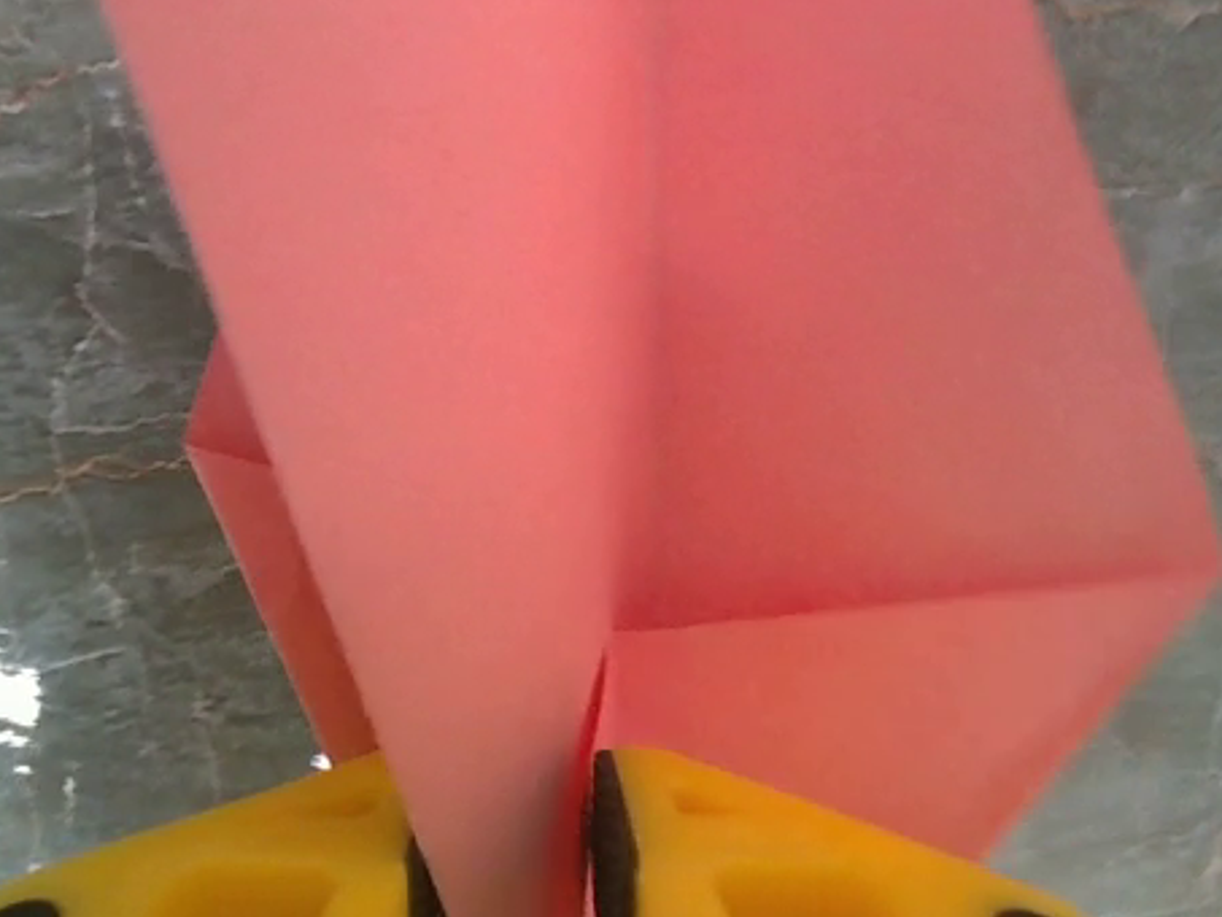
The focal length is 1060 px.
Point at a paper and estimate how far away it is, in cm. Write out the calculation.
Location: (686, 338)
Edge pixels: (195, 435), (1072, 139)
Size in the image = √((1072 − 195)² + (435 − 139)²) = 926 px
Real size ≈ 10.1 cm
Depth = focal length × real size ÷ size in the image = 1060 × 10.1 ÷ 926 = 11.6 cm
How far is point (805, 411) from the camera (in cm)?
11.7
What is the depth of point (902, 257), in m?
0.117
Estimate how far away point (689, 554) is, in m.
0.116
